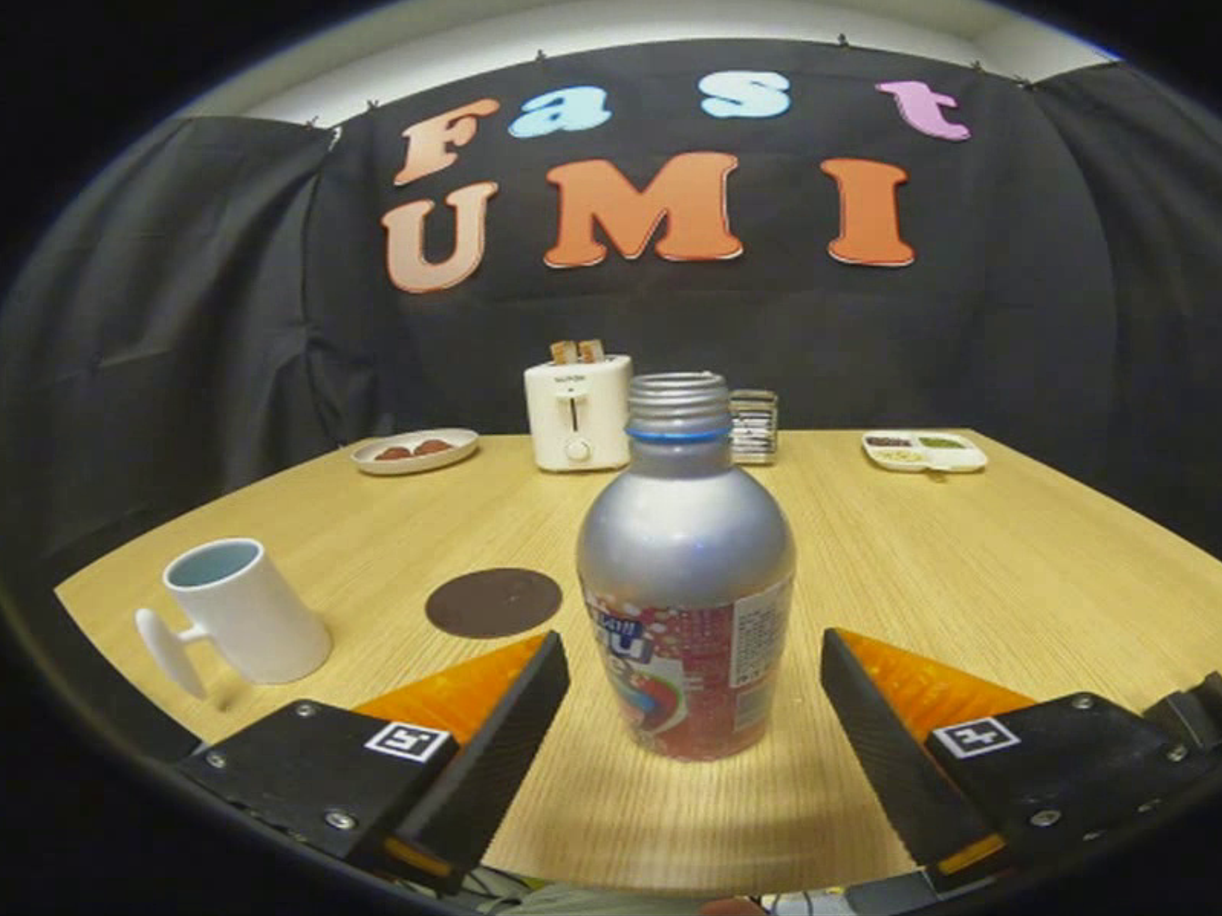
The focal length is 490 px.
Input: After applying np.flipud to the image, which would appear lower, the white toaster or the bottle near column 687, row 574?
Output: The white toaster.
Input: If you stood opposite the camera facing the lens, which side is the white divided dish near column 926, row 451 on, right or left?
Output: Left.
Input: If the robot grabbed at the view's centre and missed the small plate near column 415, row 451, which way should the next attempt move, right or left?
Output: Left.
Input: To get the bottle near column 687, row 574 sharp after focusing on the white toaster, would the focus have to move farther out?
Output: No.
